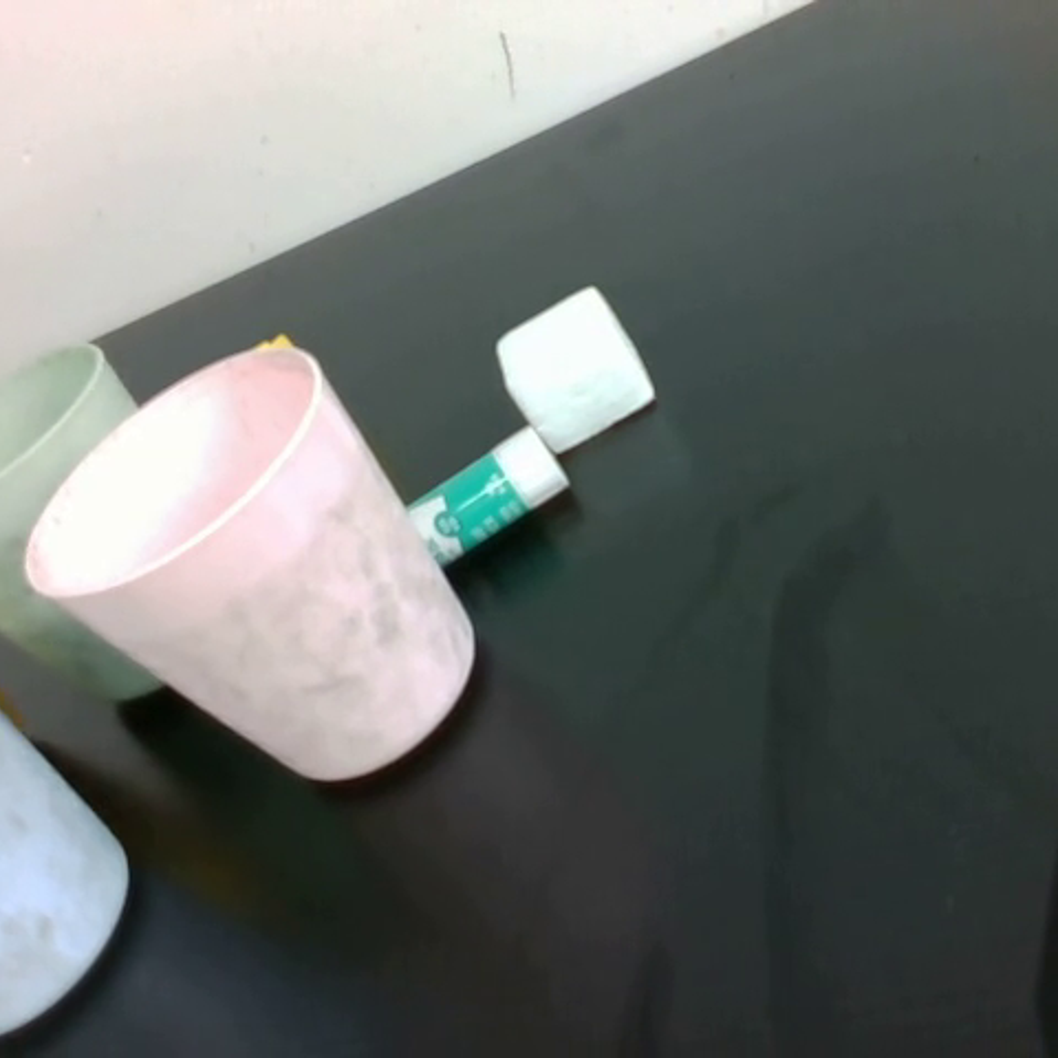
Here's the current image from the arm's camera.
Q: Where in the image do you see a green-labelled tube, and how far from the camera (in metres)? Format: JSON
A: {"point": [483, 499], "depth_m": 0.325}
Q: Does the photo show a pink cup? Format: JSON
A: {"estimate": true}
